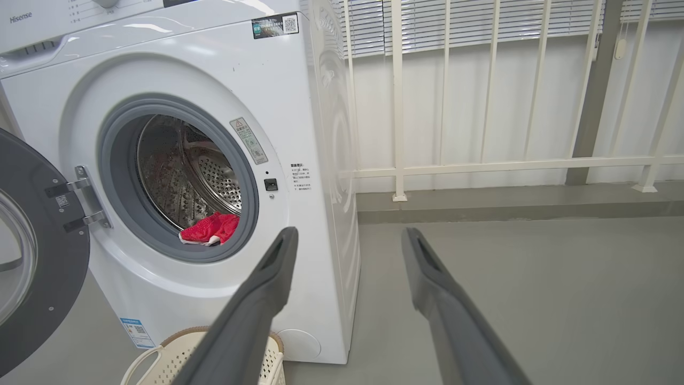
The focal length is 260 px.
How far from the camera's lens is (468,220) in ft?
4.179

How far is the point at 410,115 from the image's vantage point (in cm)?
131.7

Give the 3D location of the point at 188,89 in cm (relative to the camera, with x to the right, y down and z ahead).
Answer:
(-25.3, -20.8, 42.9)

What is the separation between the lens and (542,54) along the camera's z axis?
1049 millimetres

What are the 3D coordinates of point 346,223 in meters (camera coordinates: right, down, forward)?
(0.012, 0.023, 0.675)

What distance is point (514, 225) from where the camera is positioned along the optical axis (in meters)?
1.195

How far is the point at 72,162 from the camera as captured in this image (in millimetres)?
520

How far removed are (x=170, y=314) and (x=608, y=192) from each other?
185.6 centimetres

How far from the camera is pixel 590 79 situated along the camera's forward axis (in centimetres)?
111.1

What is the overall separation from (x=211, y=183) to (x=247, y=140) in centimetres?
53.7

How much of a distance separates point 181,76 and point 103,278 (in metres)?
0.538

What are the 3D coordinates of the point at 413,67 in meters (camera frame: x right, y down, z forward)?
(0.343, -0.697, 1.230)

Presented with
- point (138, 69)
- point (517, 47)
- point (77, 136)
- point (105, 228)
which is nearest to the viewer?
point (138, 69)

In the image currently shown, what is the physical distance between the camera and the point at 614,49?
40.79 inches

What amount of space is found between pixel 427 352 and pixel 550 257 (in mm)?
656

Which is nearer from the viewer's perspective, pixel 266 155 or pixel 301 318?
pixel 266 155

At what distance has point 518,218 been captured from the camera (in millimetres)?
1230

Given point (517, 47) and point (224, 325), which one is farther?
point (517, 47)

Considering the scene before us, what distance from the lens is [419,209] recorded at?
1.292 metres

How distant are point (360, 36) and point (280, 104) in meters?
1.032

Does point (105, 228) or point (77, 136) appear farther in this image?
point (105, 228)

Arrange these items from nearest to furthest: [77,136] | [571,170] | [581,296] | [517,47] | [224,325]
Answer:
[224,325] → [77,136] → [581,296] → [517,47] → [571,170]

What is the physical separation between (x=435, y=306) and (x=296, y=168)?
39.1cm
